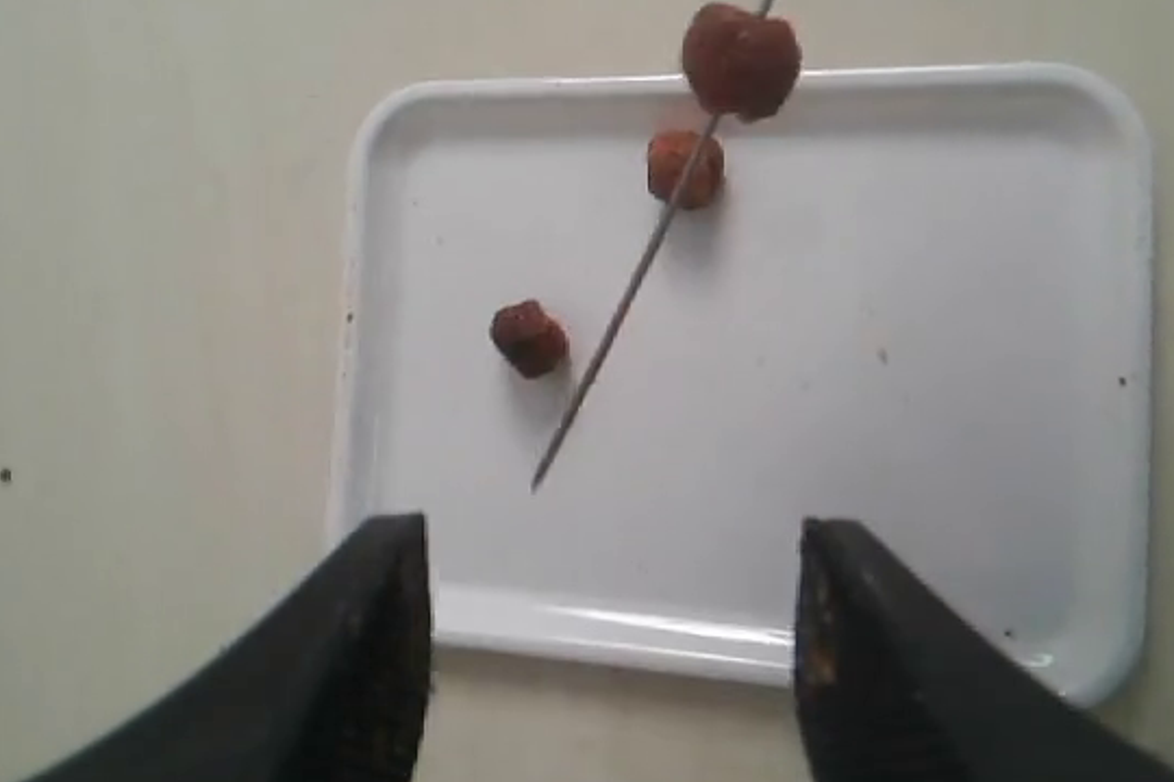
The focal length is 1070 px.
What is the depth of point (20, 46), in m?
0.427
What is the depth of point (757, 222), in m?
0.350
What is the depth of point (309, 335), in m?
0.386
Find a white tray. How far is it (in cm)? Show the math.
Location: (896, 337)
Edges: (344, 339), (1149, 388)
Size in the image = √((1149 - 344)² + (388 - 339)²) = 806 px
True size ≈ 26.0 cm
Depth = focal length · true size / size in the image = 1070 · 26.0 / 806 = 34.5 cm
